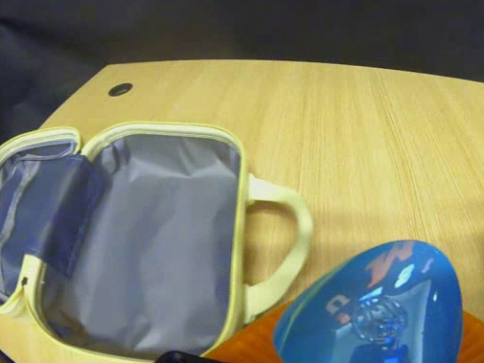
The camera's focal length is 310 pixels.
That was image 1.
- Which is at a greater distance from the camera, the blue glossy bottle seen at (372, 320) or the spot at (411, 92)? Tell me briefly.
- The spot at (411, 92) is deeper.
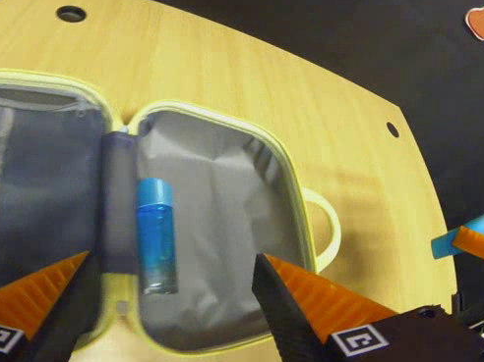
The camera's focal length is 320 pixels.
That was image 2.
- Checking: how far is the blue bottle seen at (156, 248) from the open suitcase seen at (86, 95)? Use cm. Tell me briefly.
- Close to 20.5 cm.
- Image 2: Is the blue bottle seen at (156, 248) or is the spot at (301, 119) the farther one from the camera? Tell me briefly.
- It would be the spot at (301, 119).
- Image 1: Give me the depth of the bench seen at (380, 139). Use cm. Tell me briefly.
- I'd estimate 40.2 cm.
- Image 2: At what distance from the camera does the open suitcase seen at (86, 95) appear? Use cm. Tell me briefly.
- Somewhere near 30.5 cm.
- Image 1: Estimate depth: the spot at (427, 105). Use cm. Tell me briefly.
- Roughly 44.8 cm.
